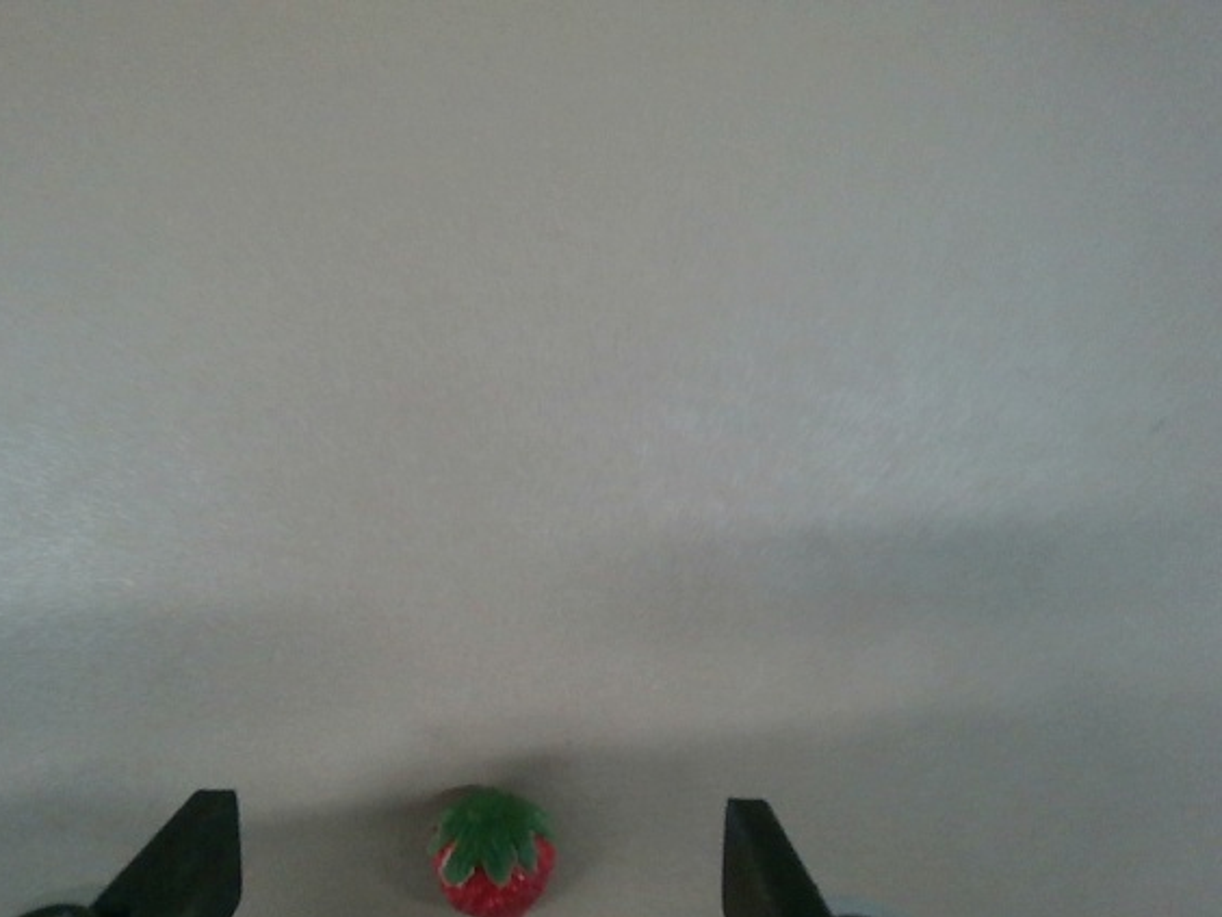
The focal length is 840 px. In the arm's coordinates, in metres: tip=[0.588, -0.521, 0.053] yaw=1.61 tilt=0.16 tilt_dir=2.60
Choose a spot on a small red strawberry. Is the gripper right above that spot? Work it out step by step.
Small red strawberry: pixel (492, 850)
Going straight down, the gripper lands at: (477, 776)
Offset right in the image: about 0.003 m
Offset up in the image: about -0.012 m
Image right, in the arm's axes = (cos(yaw), sin(yaw)) = (cos(1.61), sin(1.61)) = (-0.039, 0.999)
Image up, in the arm's axes = (-sin(yaw), cos(yaw)) = (-0.999, -0.039)
Move = offset right * image right + offset up * image up = 0.003 * (-0.039, 0.999) + (-0.012) * (-0.999, -0.039) = (0.012, 0.003) m
New position = tip + move = (0.588, -0.521) + (0.012, 0.003) = (0.600, -0.518) m
Length of the move = sqrt(0.012^2 + 0.003^2) = 0.012 m
Lined up (within 0.02 m)? 0.012 < 0.02, so yes
